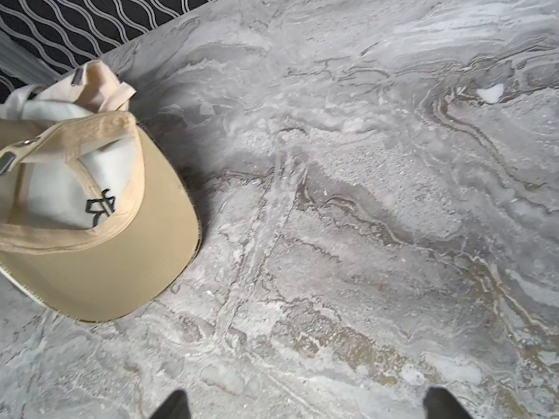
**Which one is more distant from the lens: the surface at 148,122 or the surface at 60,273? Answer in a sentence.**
The farther one is the surface at 148,122.

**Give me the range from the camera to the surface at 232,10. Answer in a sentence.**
It's roughly 57.5 centimetres from the lens.

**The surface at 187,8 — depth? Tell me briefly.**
Maybe 67.3 centimetres.

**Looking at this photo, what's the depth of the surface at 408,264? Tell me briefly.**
Roughly 28.9 centimetres from the viewpoint.

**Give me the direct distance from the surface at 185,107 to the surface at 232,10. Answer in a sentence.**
It comes to 17.1 centimetres.

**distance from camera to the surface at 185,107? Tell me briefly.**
54.1 centimetres, roughly.

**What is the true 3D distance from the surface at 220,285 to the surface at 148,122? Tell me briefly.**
About 31.3 centimetres apart.

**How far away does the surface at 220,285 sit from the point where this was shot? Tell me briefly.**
38.7 centimetres or so.

